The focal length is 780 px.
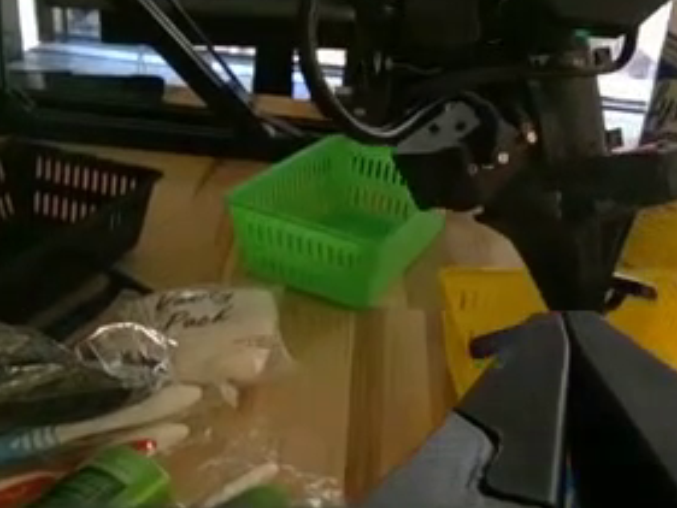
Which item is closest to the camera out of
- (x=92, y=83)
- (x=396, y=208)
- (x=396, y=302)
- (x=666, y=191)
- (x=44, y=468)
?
(x=666, y=191)

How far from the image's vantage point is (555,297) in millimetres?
401

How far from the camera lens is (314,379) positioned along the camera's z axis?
1.448ft

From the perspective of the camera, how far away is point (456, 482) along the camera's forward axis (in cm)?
6.2

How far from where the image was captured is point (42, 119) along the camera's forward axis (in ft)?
2.296

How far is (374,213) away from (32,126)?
30.0 centimetres

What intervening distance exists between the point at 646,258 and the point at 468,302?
188 mm

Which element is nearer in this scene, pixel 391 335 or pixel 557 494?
pixel 557 494

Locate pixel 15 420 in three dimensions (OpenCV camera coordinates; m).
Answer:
(-0.128, 0.067, 0.355)

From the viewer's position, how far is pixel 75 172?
0.560 meters

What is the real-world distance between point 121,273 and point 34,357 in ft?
0.478

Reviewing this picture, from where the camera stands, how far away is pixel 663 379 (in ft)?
0.254

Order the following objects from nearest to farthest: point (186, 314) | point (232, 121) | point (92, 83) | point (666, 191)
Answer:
1. point (666, 191)
2. point (186, 314)
3. point (232, 121)
4. point (92, 83)

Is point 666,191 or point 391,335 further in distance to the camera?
point 391,335

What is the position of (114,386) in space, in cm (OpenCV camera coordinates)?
(-9.1, 5.5, 35.7)

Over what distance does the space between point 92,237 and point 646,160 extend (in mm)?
330

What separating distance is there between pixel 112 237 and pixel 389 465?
23.6 cm

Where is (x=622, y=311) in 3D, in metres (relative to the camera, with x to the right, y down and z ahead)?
(0.172, 0.036, 0.456)

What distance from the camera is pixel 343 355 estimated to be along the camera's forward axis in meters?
0.462

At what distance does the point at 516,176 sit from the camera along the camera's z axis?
360mm

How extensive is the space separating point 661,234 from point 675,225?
1.5 centimetres

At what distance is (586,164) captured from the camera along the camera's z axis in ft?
1.118

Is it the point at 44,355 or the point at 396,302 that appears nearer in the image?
the point at 44,355
